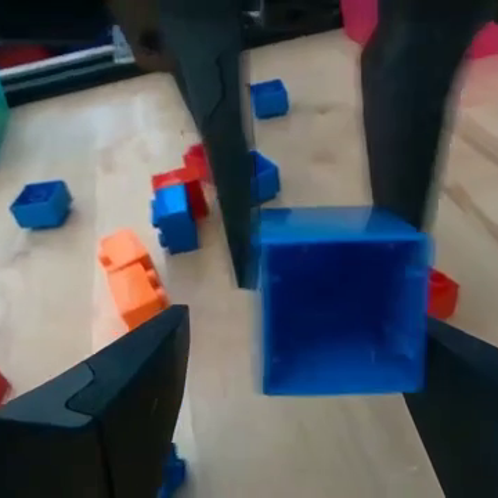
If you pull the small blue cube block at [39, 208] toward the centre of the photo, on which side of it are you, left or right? Right
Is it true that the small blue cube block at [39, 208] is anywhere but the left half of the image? No
